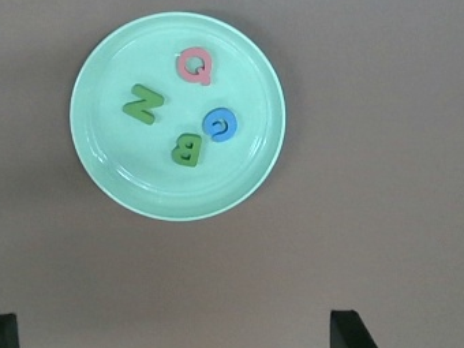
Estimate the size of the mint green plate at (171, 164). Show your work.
Physical span: about 19.7 cm
Edge pixels: (70, 116), (284, 116)
Span in the image = 284 - 70 = 214 px
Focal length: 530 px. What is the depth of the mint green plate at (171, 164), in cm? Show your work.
Depth = focal length * physical span / span in the image = 530 * 19.7 / 214 = 48.8 cm
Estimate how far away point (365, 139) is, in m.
0.516
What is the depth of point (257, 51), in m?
0.468
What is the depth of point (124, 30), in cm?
46.4
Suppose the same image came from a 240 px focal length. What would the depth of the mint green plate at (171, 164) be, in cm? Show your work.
Depth = focal length * physical span / span in the image = 240 * 19.7 / 214 = 22.1 cm
